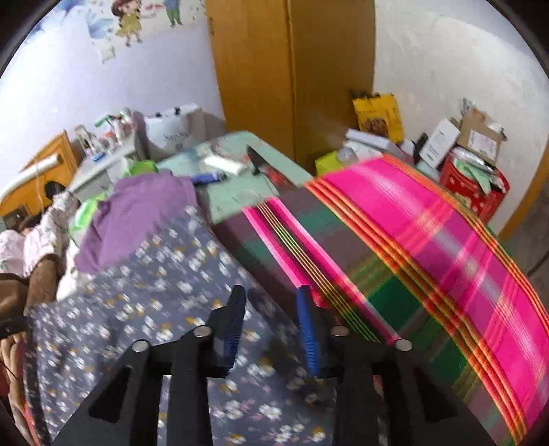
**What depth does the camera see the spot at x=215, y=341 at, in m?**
The spot at x=215, y=341 sits 0.077 m from the camera.

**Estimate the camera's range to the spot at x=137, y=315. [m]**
In this image, the depth of the spot at x=137, y=315 is roughly 0.142 m.

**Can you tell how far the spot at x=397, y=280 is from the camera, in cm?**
In this image, the depth of the spot at x=397, y=280 is roughly 15.6 cm.

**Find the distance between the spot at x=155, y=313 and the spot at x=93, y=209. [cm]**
In the real scene, the spot at x=155, y=313 and the spot at x=93, y=209 are separated by 45.4 cm, point to point.

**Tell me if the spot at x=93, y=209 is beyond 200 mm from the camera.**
Yes

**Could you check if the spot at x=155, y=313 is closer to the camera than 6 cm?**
No

